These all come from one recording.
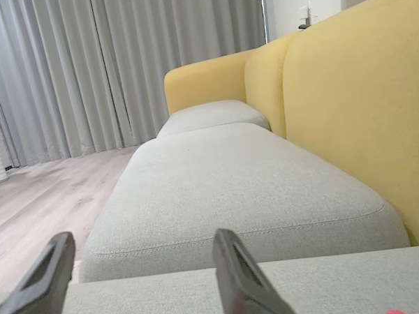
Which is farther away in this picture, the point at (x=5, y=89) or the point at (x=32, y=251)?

the point at (x=5, y=89)

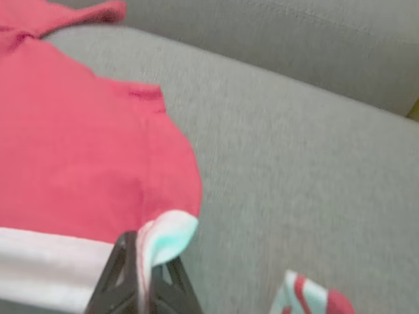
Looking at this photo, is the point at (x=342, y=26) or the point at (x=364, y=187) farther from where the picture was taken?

the point at (x=342, y=26)

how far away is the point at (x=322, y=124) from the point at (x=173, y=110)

0.12m

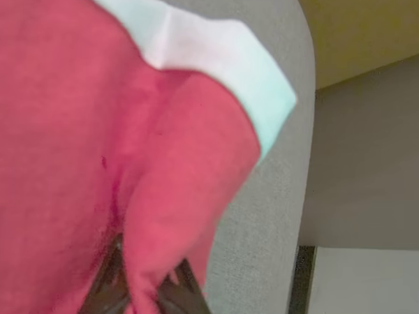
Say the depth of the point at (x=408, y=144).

0.49m

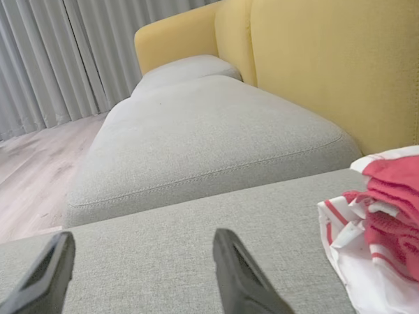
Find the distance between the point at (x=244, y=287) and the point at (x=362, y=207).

0.18m

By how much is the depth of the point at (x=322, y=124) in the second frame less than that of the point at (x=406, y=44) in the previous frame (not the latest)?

0.19m

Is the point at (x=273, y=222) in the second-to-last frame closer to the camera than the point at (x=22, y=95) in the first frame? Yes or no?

yes

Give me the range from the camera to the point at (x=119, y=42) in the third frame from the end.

0.26m

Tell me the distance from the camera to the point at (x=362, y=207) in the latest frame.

0.24m

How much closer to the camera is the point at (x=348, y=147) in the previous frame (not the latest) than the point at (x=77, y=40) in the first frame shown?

3.01m

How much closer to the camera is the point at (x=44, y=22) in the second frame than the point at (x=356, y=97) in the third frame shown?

0.32m

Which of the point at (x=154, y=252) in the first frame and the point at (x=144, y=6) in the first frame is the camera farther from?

the point at (x=144, y=6) in the first frame

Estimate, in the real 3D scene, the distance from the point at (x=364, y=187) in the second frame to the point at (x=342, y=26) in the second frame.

0.25m

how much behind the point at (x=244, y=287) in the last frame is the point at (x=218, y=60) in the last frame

2.07m

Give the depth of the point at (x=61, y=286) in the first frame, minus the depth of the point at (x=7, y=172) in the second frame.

-0.07m

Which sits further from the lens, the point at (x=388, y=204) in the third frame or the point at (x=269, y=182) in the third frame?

the point at (x=388, y=204) in the third frame

